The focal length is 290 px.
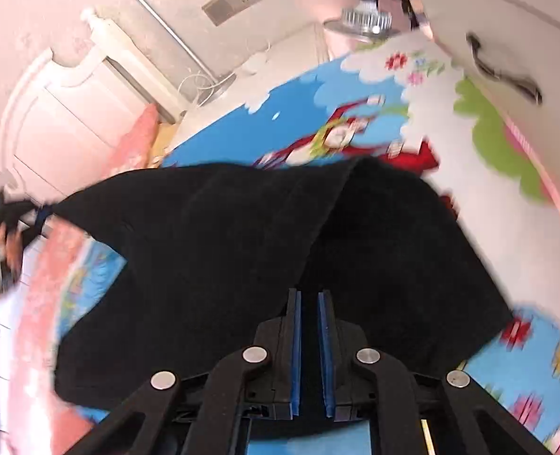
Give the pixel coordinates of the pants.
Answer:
(232, 253)

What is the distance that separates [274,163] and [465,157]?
231 millimetres

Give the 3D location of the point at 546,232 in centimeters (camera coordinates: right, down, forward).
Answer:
(19.5, 0.4, 14.7)

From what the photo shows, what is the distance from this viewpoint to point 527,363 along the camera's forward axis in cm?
11.9

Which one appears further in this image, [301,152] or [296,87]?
[296,87]

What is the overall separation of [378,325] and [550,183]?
0.184 m

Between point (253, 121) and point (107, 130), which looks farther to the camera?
point (107, 130)

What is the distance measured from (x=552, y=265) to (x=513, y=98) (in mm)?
148

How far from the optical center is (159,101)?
91.9 cm

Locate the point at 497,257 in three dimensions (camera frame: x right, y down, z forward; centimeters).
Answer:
(15.6, 2.2, 16.6)

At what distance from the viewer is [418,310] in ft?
0.538

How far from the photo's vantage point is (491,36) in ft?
0.511

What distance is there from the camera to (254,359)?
74 mm

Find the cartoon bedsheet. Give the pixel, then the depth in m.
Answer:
(303,111), 0.402 m

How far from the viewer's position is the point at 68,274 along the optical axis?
78.3 cm

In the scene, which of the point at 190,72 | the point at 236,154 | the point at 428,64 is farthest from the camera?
the point at 190,72

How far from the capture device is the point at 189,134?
75.1 centimetres

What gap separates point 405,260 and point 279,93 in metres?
0.403

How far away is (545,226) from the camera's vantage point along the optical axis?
0.488ft
